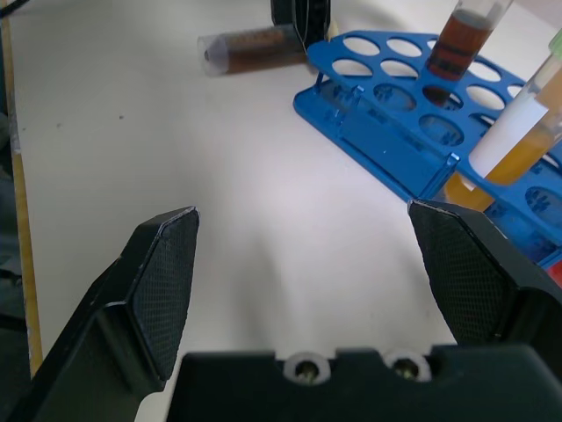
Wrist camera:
From the camera's viewpoint, is the surface at (546, 217) closer in than the surface at (438, 265)?
no
Estimate the real-world distance between the surface at (233, 206) and the surface at (224, 268). Reply in plain English.
A string stretched from the surface at (233, 206) to the surface at (224, 268) would measure 3.9 cm.
Okay, the surface at (224, 268) versus the surface at (329, 48): which one's closer to the camera? Reply in plain English.
Between the surface at (224, 268) and the surface at (329, 48), the lens is nearest to the surface at (224, 268).
Work out how far the surface at (546, 217) is from the surface at (329, 48). Reply in plain English.
From the surface at (546, 217) to the surface at (329, 48) it is 16.3 cm.
I'm trying to tell which is farther from the camera, the surface at (167, 72) or the surface at (396, 110). Reply in plain English.
Of the surface at (167, 72) and the surface at (396, 110), the one with the larger depth is the surface at (167, 72).
Could you estimate how far the surface at (233, 206) is from the camera? Reply in plain English.
The z-distance from the camera to the surface at (233, 206) is 19.7 cm.
